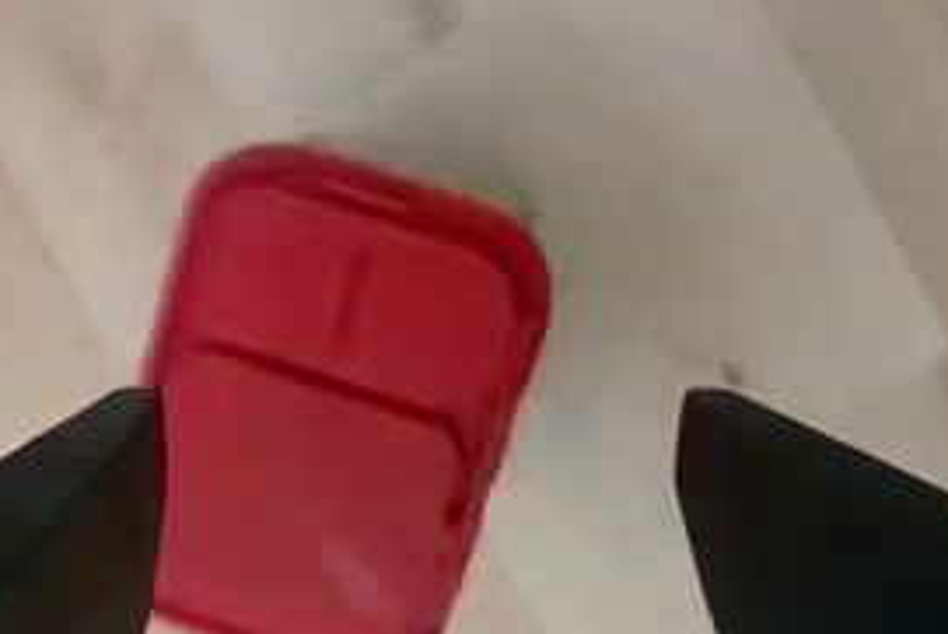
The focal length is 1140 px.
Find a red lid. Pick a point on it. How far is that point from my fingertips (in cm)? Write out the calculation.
Where the fingertips would meet: pixel (435, 440), depth ≈ 11.0 cm
Red lid: pixel (337, 397), depth ≈ 14.1 cm
Ahead = object depth − fingertip depth = 14.1 − 11.0 = 3.1 cm
Right of the fingertips ≈ -0.9 cm
Down from the fingertips ≈ 0.0 cm
Distance = √(ahead² + right² + down²) = √(3.1² + (-0.9)² + 0.0²) = 3.2 cm
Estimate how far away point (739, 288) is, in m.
0.21
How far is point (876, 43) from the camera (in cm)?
20.3
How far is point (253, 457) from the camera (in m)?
0.14
